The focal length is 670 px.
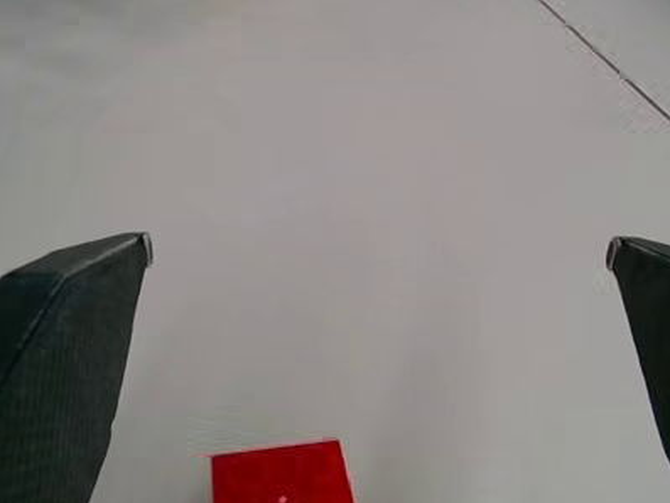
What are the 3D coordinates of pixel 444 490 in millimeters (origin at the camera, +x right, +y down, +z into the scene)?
(31, 67, 192)

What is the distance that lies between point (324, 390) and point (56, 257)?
141mm

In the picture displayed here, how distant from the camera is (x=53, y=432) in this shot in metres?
0.069

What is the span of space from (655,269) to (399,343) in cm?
14.7

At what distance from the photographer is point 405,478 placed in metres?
0.194

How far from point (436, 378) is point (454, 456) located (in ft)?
0.092

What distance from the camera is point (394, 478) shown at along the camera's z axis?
0.194 m

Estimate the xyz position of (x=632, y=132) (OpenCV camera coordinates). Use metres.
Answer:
(0.163, -0.065, 0.359)

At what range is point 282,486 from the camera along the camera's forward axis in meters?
0.151

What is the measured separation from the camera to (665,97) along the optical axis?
396 mm

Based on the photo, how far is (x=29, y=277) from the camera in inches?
2.95

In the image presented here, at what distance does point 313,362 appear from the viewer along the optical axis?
222 millimetres

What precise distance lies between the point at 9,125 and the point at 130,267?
244 millimetres

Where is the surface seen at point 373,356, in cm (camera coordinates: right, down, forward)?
(1.3, 3.5, 22.6)

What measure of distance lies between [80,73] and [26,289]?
0.296m

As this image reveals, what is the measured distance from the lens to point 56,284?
0.073 metres

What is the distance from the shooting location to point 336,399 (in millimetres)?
212
